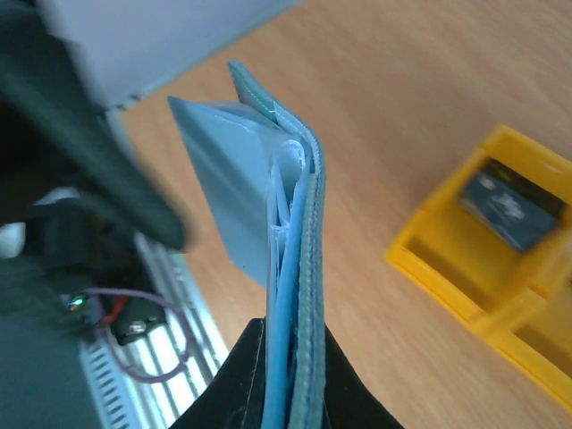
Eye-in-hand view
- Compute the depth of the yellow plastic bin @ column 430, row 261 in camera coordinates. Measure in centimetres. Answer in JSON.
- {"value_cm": 39.6}
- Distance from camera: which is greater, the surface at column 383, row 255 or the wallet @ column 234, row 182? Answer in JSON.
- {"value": "surface at column 383, row 255"}
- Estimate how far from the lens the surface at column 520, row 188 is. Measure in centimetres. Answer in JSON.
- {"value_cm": 36.9}
